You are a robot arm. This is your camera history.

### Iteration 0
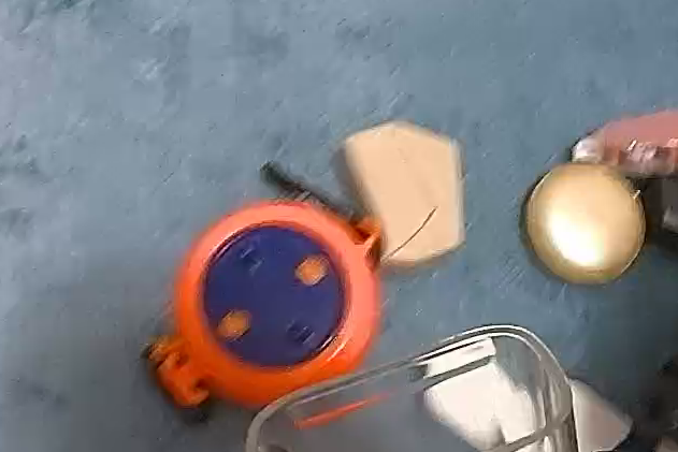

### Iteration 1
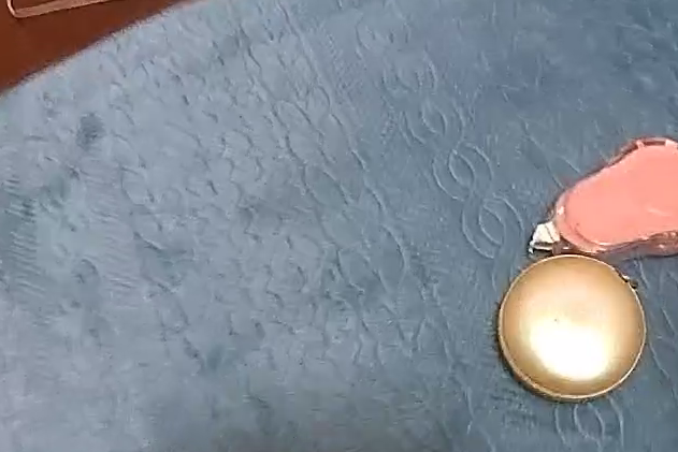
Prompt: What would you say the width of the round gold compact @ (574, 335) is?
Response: approx. 0.054 m

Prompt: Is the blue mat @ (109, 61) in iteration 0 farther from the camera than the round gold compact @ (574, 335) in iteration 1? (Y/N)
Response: Y

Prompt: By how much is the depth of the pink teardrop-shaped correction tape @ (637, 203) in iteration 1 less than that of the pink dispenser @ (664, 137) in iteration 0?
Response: 0.038 m

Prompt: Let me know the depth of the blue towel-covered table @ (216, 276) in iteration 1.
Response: approx. 0.259 m

